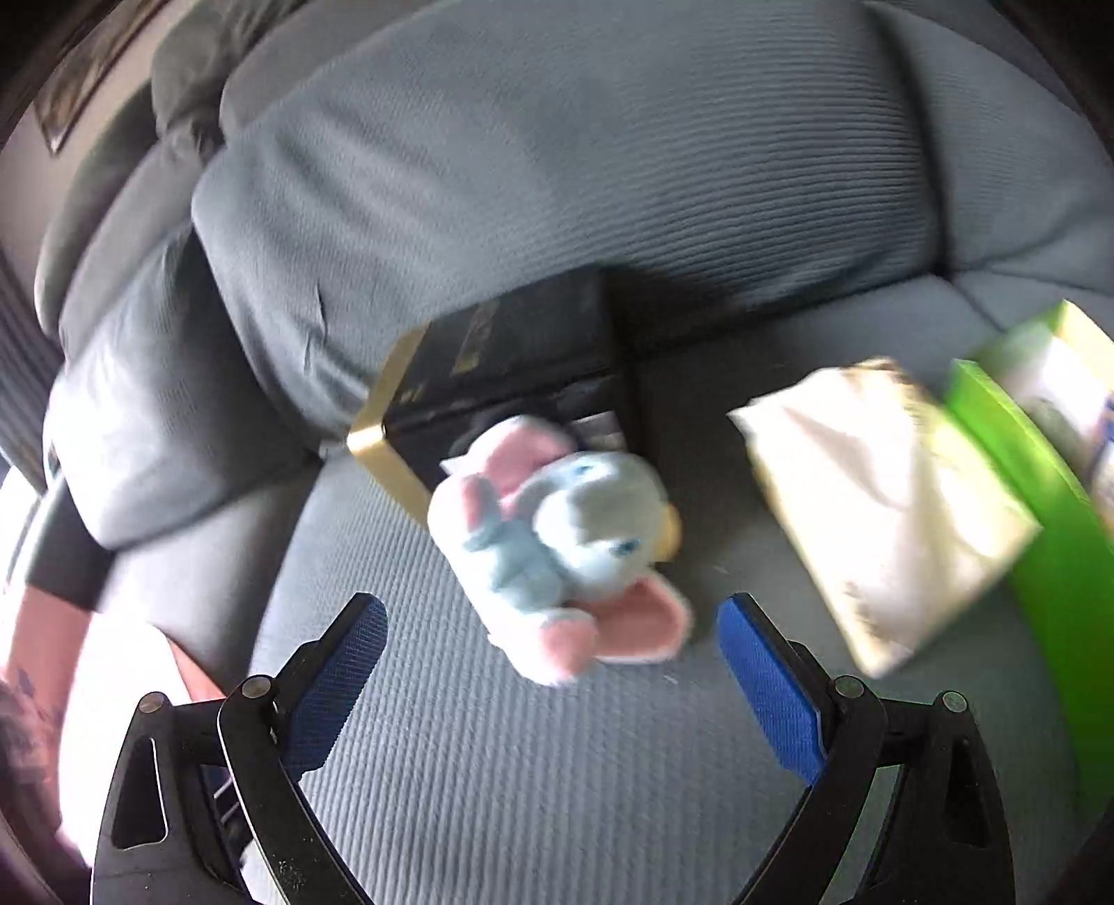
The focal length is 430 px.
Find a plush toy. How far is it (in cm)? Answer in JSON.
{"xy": [551, 535], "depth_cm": 15.1}
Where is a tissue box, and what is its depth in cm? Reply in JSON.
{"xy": [539, 350], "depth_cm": 20.1}
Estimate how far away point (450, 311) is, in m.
0.293
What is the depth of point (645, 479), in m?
0.169
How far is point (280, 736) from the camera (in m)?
0.055
